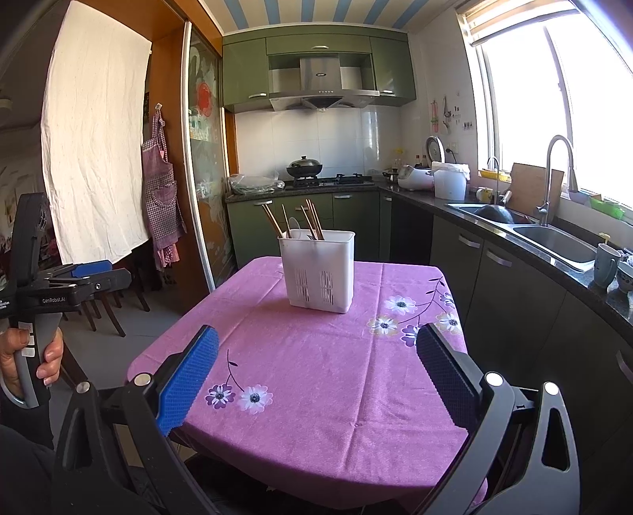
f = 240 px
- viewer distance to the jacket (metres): can't see any jacket
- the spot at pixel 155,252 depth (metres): 1.33
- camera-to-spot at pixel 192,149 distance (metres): 1.32
